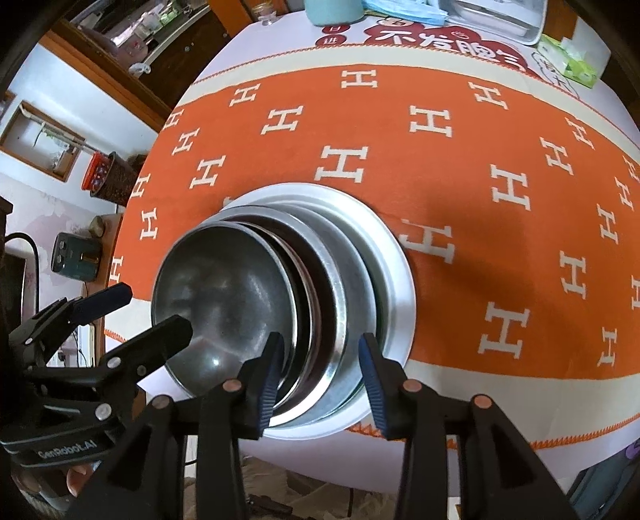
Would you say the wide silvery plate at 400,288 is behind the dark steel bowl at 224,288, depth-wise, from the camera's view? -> Yes.
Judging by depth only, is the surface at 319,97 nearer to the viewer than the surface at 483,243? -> No.
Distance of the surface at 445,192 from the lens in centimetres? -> 19.2
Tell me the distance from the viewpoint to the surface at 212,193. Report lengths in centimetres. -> 25.8
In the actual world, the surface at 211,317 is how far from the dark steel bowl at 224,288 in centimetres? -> 2.2
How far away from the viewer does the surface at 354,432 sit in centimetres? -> 17.6
